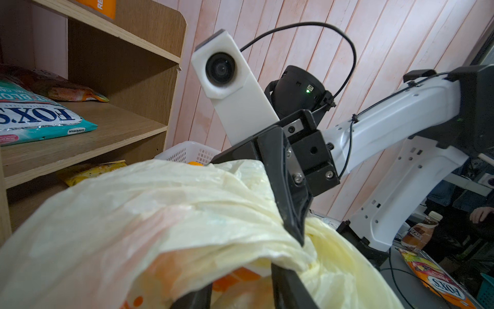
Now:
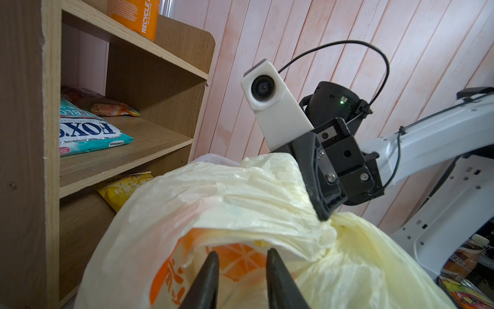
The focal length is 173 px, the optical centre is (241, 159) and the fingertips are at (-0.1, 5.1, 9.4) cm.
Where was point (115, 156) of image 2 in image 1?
[75, 144]
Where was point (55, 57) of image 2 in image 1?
out of view
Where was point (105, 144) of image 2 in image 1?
[63, 132]
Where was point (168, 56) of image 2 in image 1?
[127, 36]
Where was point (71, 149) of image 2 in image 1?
[20, 137]
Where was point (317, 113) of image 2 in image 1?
[283, 100]
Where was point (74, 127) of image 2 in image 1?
[22, 112]
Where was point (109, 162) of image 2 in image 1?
[67, 150]
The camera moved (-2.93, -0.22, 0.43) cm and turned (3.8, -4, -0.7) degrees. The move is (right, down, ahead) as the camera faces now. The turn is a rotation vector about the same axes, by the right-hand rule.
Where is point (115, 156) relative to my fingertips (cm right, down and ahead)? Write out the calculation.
In image 1: (75, 144)
Lens distortion: small
With the camera's turn undone = (75, 144) rotated by (-3.8, 4, 0.7) degrees = (97, 154)
Disparity in x = 97 - 115 = -18 px
Pixels from centre = 97 - 241 = -144 px
Depth = (focal length · move right - pixels from centre · move ahead) / disparity = (173 · (-2.93) - (-144) · 0.43) / (-18) = (-506.89 - (-61.92)) / (-18) = -444.97 / (-18) = 24.7 cm
Right of the camera = (x - centre x) · depth / focal length = (115 - 241) · 24.7 / 173 = -18.0 cm
Down from the camera = (y - centre y) · depth / focal length = (156 - 159) · 24.7 / 173 = -0.4 cm
From the fingertips = (right, down, depth) - fingertips = (-18.0, -0.4, 24.7) - (-0.1, 5.1, 9.4) = (-17.9, -5.5, 15.3) cm
Between the fingers? no
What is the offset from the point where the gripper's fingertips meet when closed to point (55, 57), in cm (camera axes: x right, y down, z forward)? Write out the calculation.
In image 1: out of view, so can't triangulate
Depth ≈ 12.7 cm
Right of the camera ≈ -13.6 cm
Down from the camera ≈ -7.1 cm
From the fingertips = (right, down, depth) - fingertips = (-13.6, -7.1, 12.7) - (-0.1, 5.1, 9.4) = (-13.5, -12.2, 3.3) cm
Between the fingers? no
